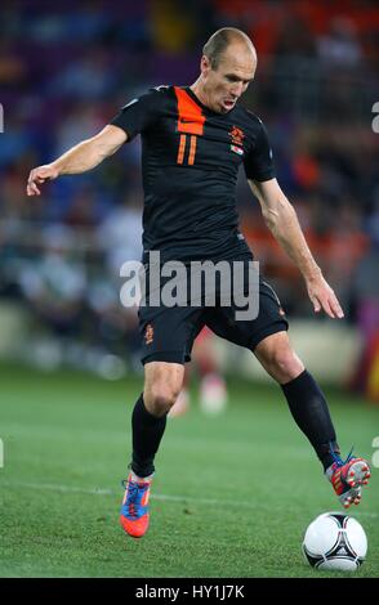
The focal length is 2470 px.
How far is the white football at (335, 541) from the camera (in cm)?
1126.6
